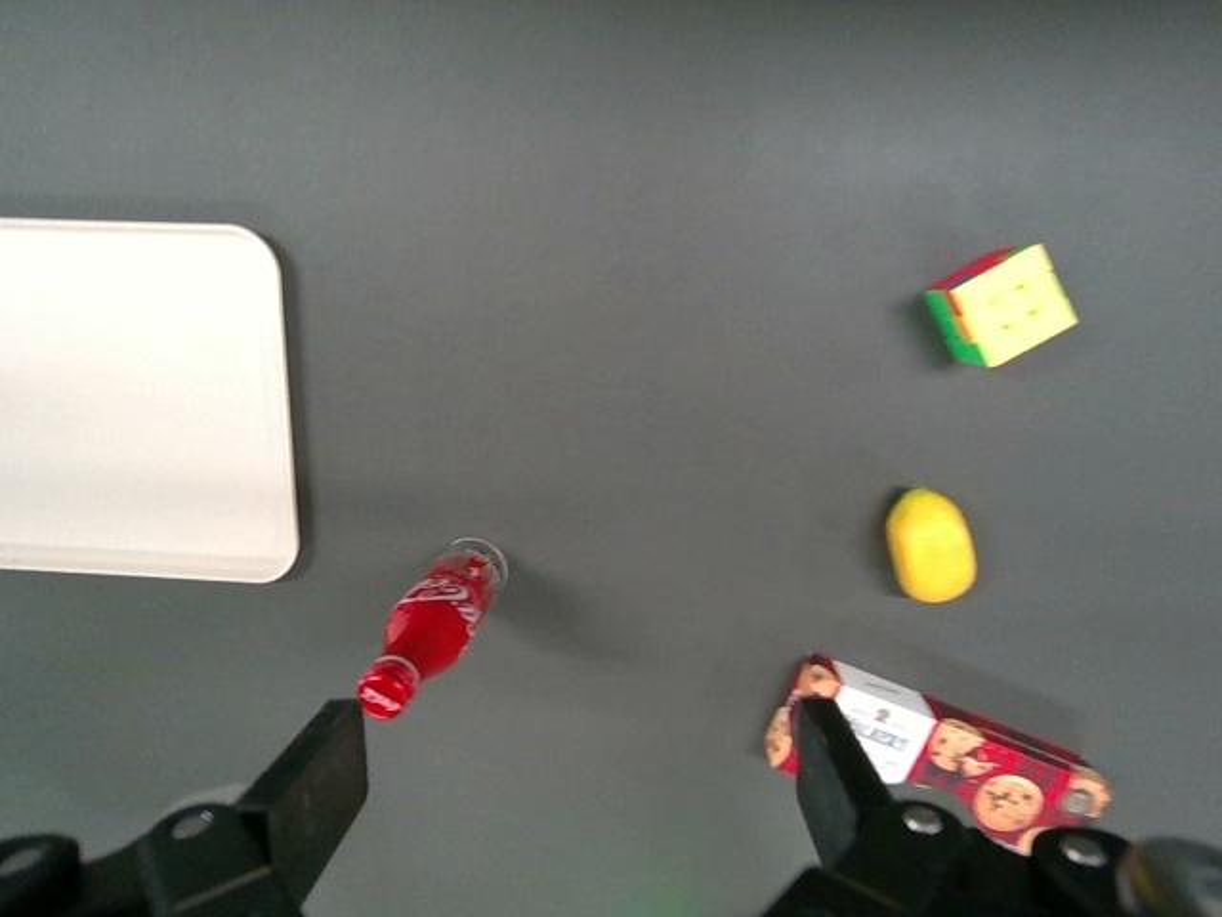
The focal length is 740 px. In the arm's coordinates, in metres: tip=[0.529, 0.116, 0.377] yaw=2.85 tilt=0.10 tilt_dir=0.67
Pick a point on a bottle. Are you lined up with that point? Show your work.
Bottle: at (434, 619)
Going straight down, the gripper lands at: (637, 422)
Error right in the picture ≈ -0.122 m
Error up in the picture ≈ -0.101 m
Picture right, in the arm's axes = (cos(yaw), sin(yaw)) = (cos(2.85), sin(2.85)) = (-0.958, 0.287)
Picture up, in the arm's axes = (-sin(yaw), cos(yaw)) = (-0.287, -0.958)
Move = error right · picture right + error up · picture up = -0.122 · (-0.958, 0.287) + (-0.101) · (-0.287, -0.958) = (0.146, 0.062) m
Target = tip + move = (0.529, 0.116) + (0.146, 0.062) = (0.675, 0.178) m
Length of the move = √(0.146² + 0.062²) = 0.159 m
Lined up (within 0.02 m)? 0.159 ≥ 0.02, so no
